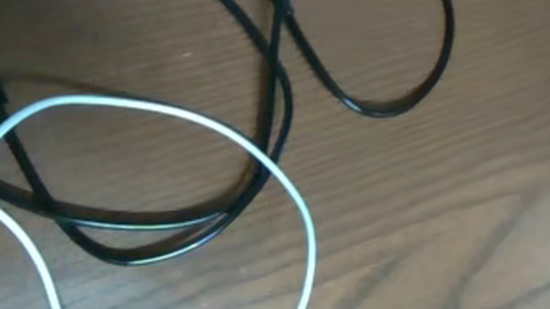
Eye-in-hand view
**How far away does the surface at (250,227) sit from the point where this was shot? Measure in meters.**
about 0.269 meters

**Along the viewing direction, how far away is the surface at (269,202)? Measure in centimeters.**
about 27.4 centimeters

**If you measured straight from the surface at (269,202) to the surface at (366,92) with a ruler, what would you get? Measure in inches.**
about 3.1 inches

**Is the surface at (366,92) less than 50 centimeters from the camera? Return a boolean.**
true

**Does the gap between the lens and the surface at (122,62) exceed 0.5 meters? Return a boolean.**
false

